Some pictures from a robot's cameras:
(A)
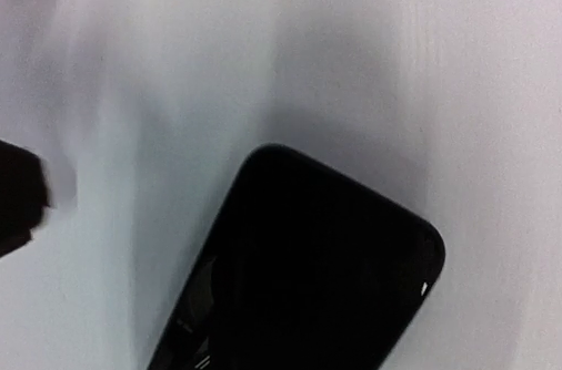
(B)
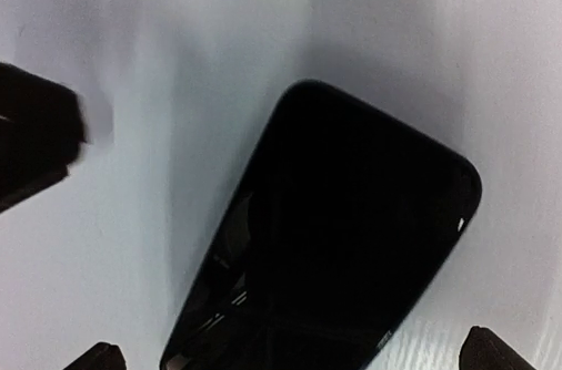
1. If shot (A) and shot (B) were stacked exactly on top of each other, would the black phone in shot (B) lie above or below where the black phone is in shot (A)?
Above.
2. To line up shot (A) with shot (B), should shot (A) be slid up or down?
Up.
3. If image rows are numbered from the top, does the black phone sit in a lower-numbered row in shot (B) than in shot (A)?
Yes.
